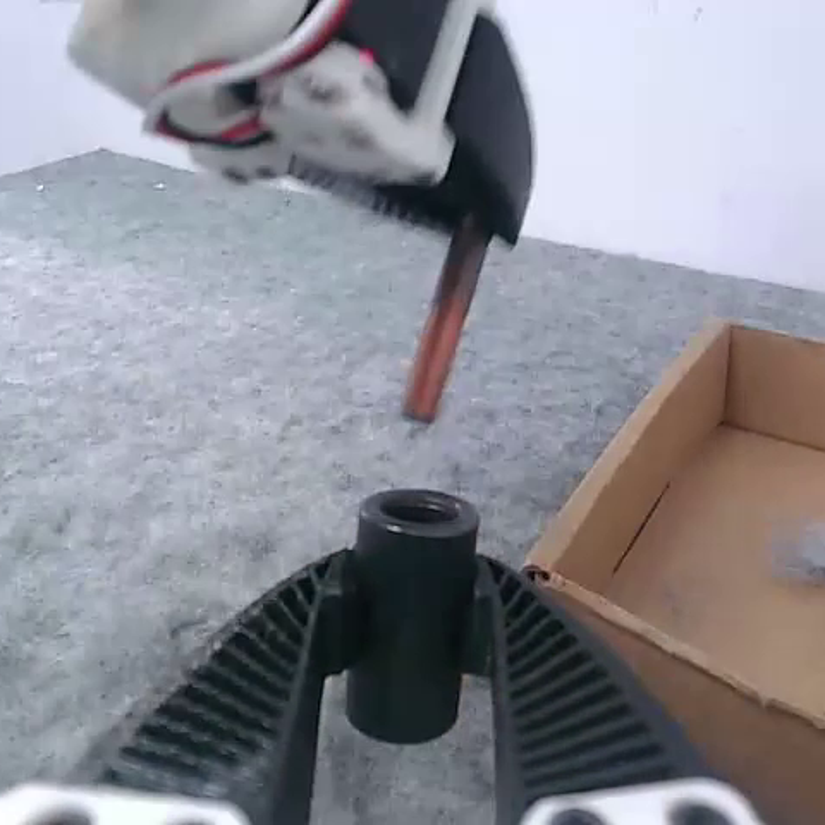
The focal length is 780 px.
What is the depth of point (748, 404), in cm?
26.8
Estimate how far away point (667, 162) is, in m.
0.404
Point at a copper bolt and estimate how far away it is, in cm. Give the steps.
Location: (459, 279)
Edges: (415, 418), (476, 222)
Size in pixels = sqrt((476 - 415)^2 + (418 - 222)^2) = 205 px
Physical size: about 4.7 cm
Depth = focal length * physical size / size in pixels = 780 * 4.7 / 205 = 17.9 cm
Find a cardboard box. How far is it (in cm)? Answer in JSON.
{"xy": [769, 437], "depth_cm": 26.7}
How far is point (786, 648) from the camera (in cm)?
19.2
